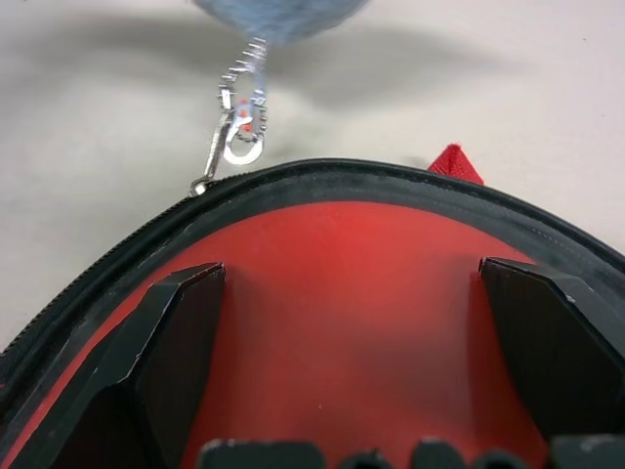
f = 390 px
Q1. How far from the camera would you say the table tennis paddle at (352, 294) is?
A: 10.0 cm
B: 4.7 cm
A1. A

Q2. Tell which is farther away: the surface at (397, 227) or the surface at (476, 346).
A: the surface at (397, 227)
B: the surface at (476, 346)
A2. A

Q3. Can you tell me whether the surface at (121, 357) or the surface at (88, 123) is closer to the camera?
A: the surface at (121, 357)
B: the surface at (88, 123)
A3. A

